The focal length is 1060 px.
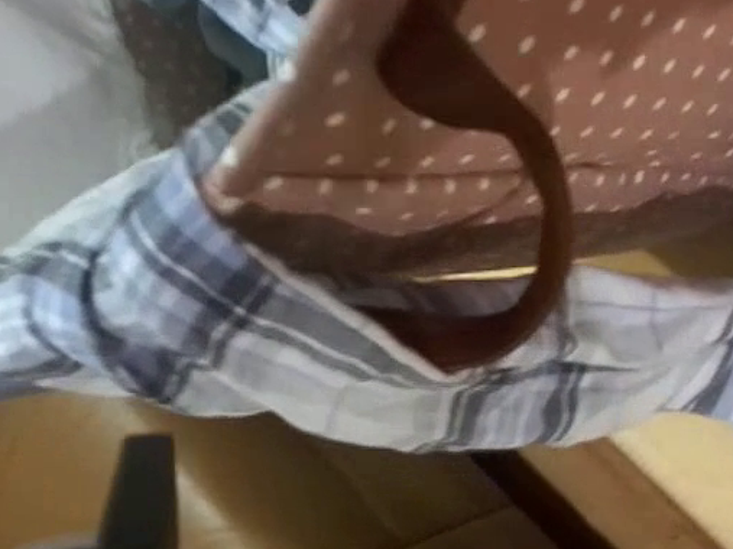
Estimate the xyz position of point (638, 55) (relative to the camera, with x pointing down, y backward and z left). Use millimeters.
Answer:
(-65, -337, -81)

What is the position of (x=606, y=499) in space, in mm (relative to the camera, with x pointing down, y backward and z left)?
(243, -1148, -255)

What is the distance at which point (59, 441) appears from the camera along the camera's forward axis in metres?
1.084

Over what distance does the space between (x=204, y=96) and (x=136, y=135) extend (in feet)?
0.213

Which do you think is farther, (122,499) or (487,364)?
(487,364)

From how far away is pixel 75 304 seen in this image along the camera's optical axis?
0.897ft

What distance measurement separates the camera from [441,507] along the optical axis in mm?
1078

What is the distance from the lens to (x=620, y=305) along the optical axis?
390 millimetres

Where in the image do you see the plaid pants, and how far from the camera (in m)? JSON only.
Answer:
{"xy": [292, 363], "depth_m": 0.283}

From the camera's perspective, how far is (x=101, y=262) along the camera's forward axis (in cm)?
27.1

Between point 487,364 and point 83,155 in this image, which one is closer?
point 487,364

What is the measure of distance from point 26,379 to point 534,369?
0.534 ft

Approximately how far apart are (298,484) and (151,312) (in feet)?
2.516

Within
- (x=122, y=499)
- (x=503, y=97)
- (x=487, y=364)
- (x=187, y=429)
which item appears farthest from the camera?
(x=187, y=429)

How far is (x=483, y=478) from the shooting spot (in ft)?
3.808

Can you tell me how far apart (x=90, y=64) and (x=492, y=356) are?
0.315m

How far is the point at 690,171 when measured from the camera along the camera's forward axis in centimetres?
45.7

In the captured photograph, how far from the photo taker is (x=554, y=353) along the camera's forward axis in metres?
0.359
